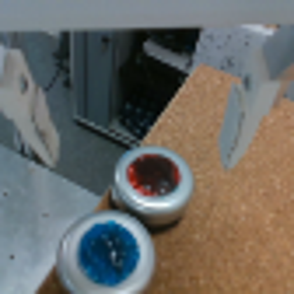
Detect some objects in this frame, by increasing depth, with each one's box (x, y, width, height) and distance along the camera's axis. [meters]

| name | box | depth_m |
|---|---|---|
| silver container blue contents | [56, 210, 98, 84] | 0.251 |
| silver container blue contents | [112, 147, 80, 81] | 0.292 |
| gray metal cabinet | [74, 32, 42, 98] | 1.546 |

